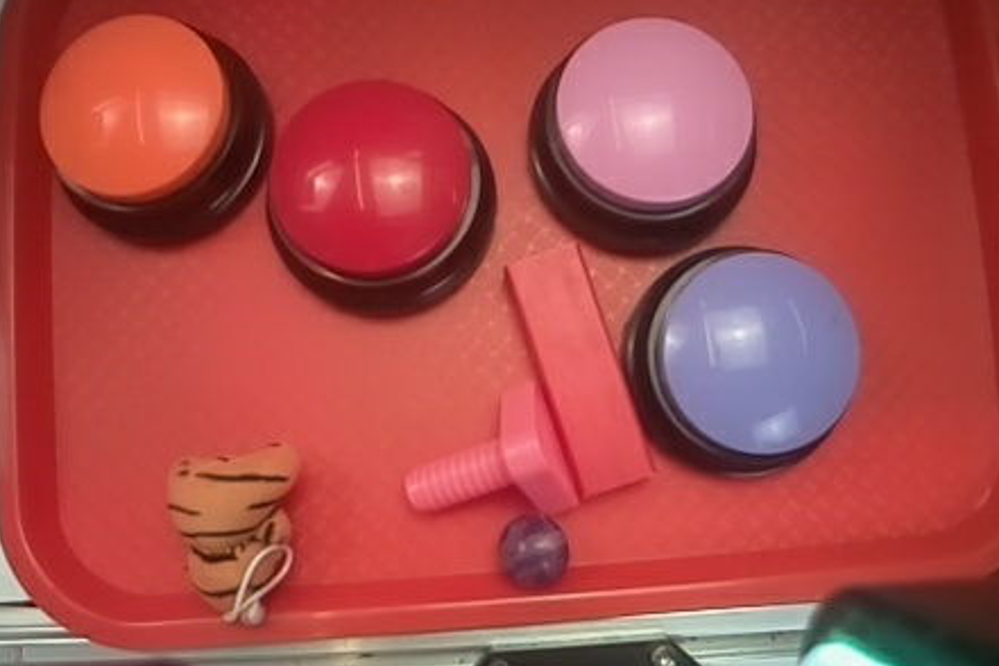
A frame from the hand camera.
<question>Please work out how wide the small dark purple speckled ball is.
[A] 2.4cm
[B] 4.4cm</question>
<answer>A</answer>
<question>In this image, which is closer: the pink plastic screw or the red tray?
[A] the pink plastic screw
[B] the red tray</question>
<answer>A</answer>
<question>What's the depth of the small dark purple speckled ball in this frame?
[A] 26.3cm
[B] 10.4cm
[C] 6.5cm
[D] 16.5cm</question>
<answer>A</answer>
